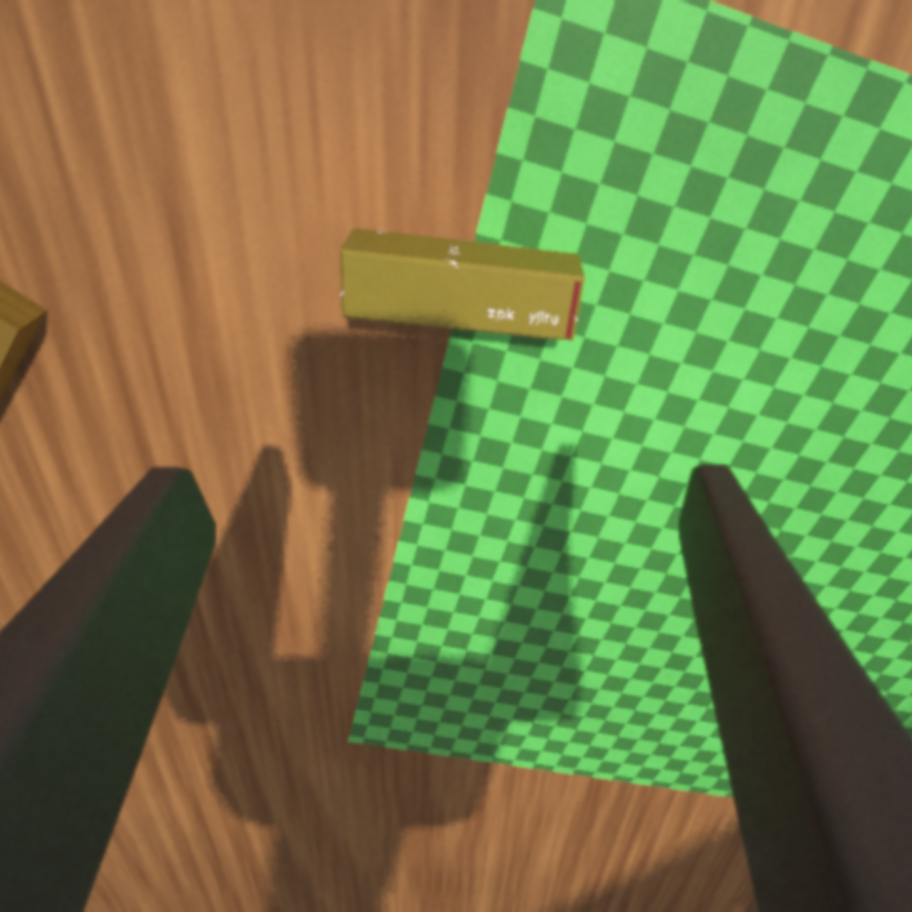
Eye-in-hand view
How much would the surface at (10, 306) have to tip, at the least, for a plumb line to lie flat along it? About 0°
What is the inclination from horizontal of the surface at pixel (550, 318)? About 0°
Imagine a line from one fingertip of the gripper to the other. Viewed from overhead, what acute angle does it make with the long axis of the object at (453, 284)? About 7°
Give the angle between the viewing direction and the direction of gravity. About 35°
